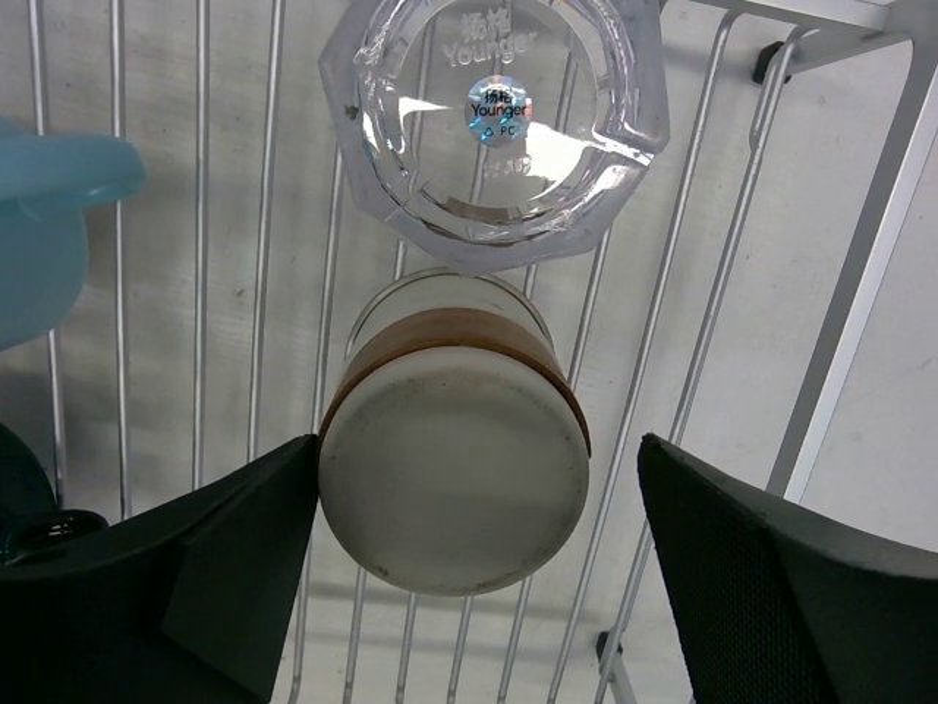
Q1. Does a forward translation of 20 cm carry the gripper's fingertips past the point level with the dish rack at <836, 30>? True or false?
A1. True.

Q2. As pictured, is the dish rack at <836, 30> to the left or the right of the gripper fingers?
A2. Right.

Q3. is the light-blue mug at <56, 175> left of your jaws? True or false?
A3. True.

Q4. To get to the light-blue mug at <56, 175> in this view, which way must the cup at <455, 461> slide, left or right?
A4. Left.

